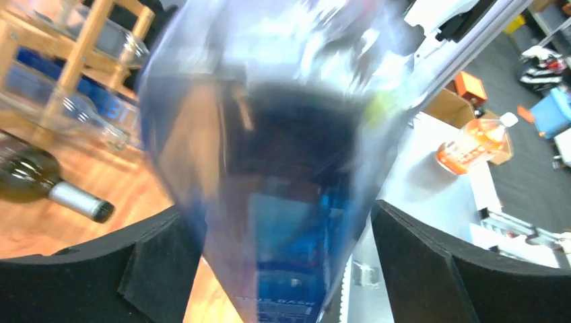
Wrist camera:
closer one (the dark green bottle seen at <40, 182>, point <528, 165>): The dark green bottle seen at <40, 182>
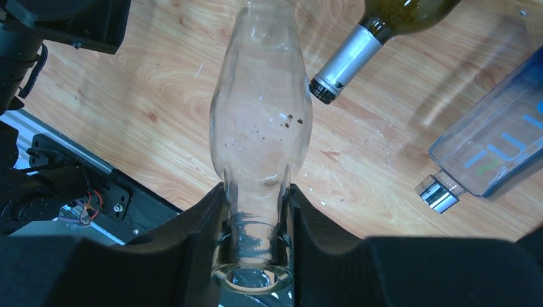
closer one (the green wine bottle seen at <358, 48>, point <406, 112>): The green wine bottle seen at <358, 48>
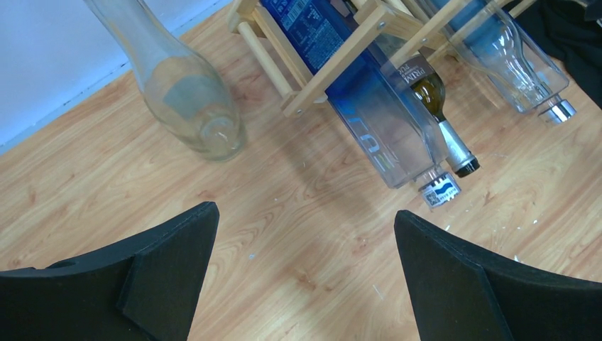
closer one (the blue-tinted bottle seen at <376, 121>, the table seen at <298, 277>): The blue-tinted bottle
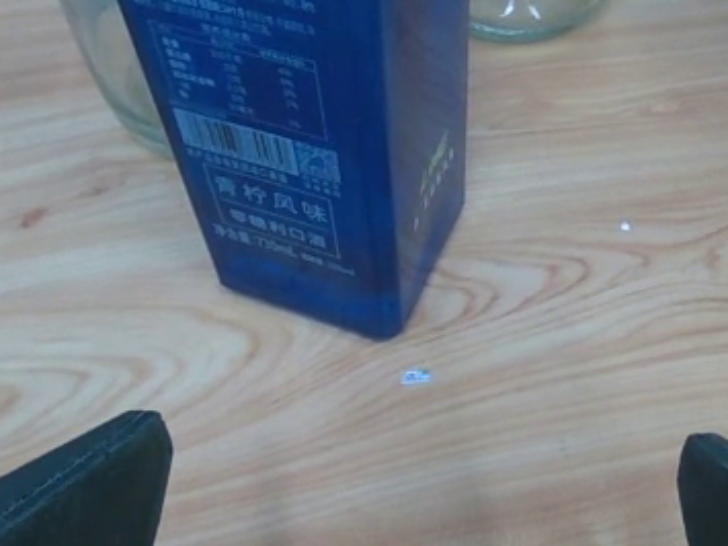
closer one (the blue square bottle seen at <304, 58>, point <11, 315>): The blue square bottle seen at <304, 58>
